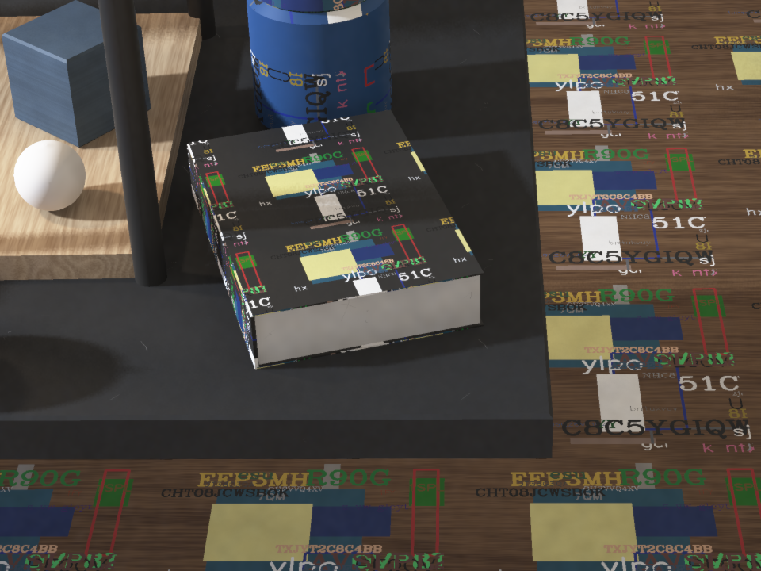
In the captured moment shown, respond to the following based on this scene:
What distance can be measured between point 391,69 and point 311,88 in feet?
0.398

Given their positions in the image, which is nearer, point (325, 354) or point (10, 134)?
point (325, 354)

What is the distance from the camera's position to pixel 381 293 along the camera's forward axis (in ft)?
3.116

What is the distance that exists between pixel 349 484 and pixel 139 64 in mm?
1043

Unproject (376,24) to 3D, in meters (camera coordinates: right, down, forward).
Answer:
(-0.003, -0.162, 1.111)

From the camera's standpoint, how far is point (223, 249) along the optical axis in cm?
99.3

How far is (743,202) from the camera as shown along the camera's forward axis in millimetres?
2362

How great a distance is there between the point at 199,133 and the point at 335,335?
255 millimetres

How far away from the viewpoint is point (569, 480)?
1.922m

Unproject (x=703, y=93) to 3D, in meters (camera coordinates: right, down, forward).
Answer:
(0.469, -0.279, 2.606)

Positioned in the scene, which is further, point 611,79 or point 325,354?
point 611,79

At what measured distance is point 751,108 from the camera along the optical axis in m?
2.565

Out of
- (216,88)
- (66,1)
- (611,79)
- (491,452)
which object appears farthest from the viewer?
(611,79)

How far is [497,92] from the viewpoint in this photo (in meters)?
1.192

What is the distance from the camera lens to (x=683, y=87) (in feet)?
8.599

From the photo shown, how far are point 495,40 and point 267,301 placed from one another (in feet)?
1.261

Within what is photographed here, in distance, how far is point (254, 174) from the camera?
1.047 metres
